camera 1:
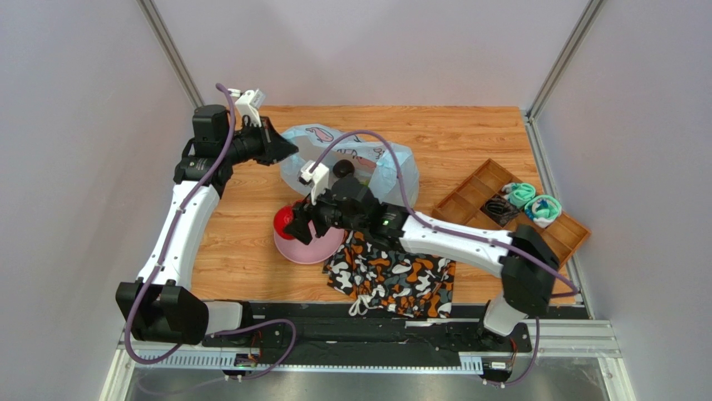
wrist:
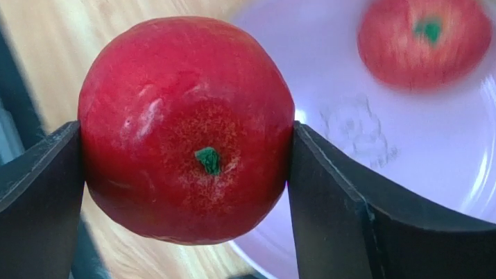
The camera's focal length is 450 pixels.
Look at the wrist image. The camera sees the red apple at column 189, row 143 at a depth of 113 millimetres.
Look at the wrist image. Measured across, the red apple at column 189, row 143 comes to 59 millimetres.
